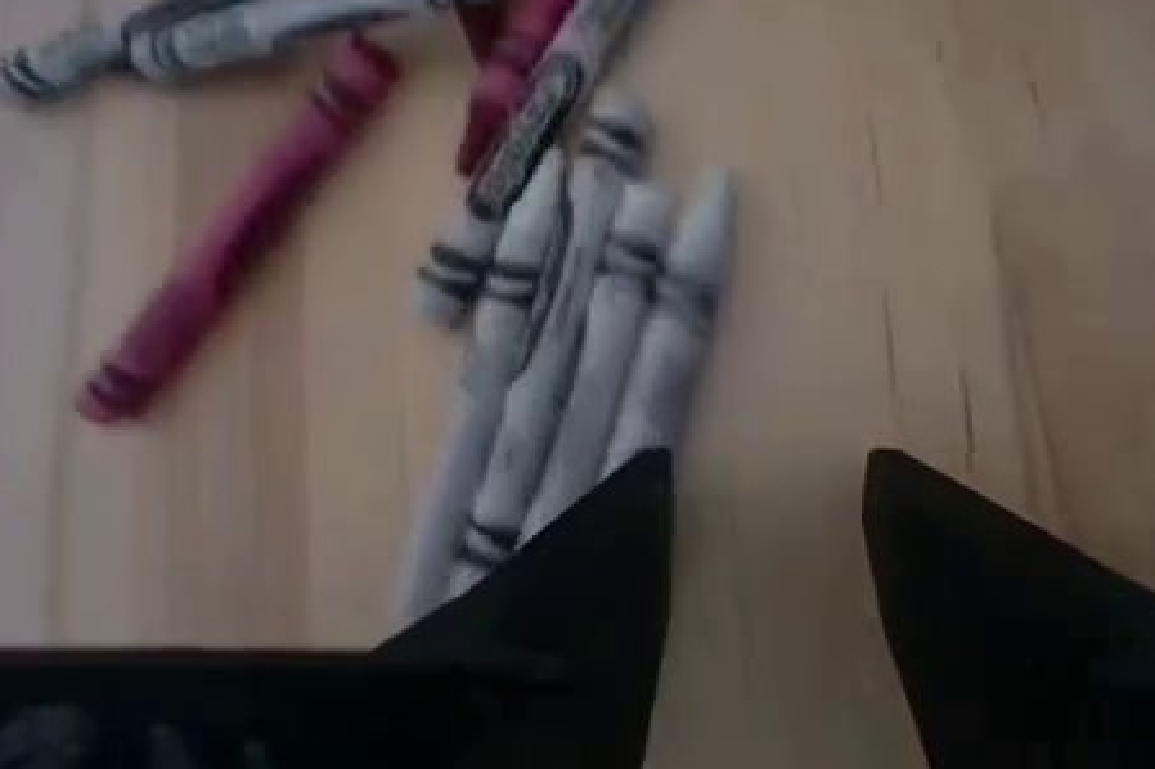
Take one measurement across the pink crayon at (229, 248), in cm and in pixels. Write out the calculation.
Real size ≈ 7.8 cm
Edges: (101, 423), (379, 47)
Size in pixels = √((379 - 101)² + (423 - 47)²) = 468 px
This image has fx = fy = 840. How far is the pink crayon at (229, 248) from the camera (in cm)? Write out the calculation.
Depth = focal length · real size / size in pixels = 840 · 7.8 / 468 = 14.0 cm
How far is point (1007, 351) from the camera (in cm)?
11.0
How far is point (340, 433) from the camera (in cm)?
13.2
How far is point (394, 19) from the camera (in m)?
0.15
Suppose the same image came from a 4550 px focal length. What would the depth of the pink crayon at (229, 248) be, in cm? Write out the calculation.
Depth = focal length · real size / size in pixels = 4550 · 7.8 / 468 = 75.8 cm
